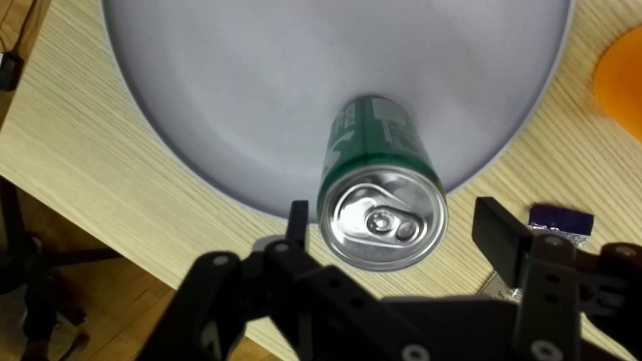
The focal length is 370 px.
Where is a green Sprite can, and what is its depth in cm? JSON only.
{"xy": [376, 135], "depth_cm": 16.8}
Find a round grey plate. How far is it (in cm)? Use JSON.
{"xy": [241, 90], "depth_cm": 24.2}
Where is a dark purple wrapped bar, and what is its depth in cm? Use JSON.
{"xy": [560, 220], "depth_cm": 25.1}
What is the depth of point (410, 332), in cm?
7.3
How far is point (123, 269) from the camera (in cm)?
135.8
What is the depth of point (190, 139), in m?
0.256
